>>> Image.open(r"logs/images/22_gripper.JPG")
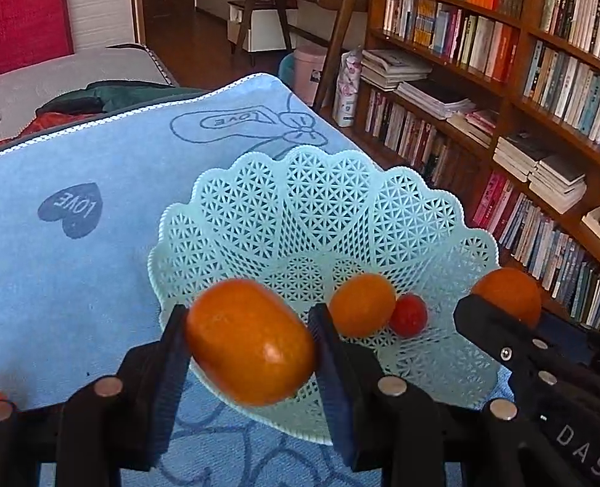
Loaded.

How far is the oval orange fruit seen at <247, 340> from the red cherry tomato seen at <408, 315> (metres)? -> 0.154 meters
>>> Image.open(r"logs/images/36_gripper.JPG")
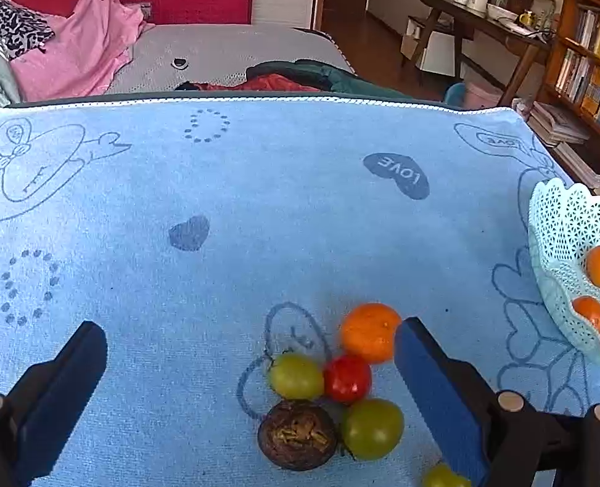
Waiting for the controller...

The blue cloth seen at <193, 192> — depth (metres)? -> 0.307 meters
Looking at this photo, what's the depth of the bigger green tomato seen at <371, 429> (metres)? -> 0.176 meters
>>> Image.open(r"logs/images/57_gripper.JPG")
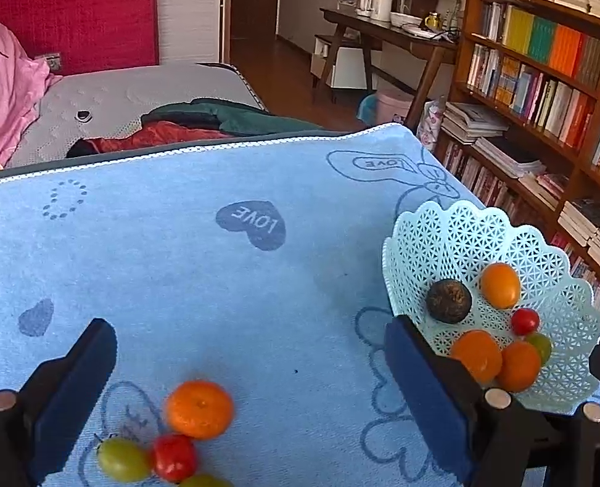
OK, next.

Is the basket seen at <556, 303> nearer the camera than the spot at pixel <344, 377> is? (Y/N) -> N
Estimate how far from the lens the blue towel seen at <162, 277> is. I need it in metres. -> 0.295 meters
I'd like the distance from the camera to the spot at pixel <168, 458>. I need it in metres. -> 0.175 meters
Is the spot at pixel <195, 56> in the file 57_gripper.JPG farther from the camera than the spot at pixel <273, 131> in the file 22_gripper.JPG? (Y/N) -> Y
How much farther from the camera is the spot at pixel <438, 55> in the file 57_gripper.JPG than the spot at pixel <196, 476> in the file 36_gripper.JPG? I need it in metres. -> 1.373 meters
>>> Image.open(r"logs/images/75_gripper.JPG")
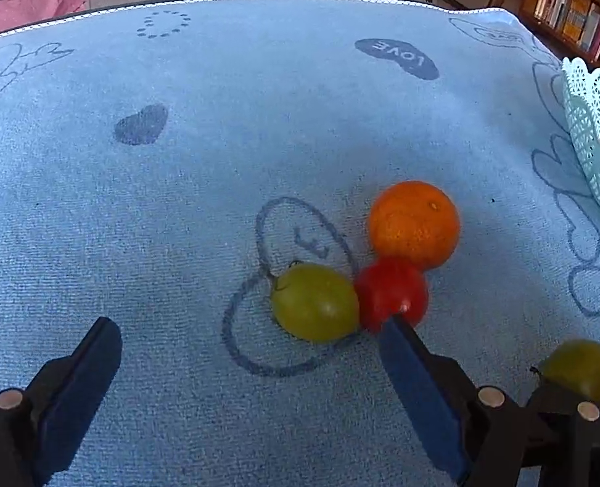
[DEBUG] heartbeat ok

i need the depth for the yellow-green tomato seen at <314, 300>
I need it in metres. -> 0.123 meters
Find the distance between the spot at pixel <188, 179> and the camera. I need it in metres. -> 0.172 meters
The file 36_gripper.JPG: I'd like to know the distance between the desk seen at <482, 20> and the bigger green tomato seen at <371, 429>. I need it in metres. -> 2.030 meters
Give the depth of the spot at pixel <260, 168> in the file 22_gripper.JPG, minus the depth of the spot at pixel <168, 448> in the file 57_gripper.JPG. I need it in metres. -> 0.088 meters
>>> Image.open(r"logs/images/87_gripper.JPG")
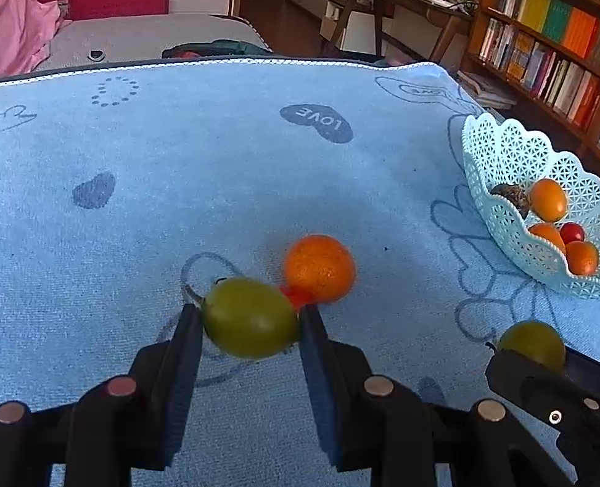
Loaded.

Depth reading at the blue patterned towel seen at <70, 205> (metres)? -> 0.214 meters
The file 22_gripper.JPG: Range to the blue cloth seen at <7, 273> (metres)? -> 0.228 meters
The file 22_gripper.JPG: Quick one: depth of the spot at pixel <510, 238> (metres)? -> 1.312 meters
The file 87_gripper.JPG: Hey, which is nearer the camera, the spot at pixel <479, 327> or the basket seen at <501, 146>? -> the spot at pixel <479, 327>
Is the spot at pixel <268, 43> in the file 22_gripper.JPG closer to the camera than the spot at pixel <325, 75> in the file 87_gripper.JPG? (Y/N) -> N
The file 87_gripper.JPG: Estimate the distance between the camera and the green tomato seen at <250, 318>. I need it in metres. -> 0.111 meters
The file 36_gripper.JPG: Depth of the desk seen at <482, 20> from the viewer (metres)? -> 1.528 meters
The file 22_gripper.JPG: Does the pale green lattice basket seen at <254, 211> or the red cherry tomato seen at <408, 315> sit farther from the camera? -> the pale green lattice basket
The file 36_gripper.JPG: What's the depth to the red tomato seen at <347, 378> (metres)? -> 0.201 meters
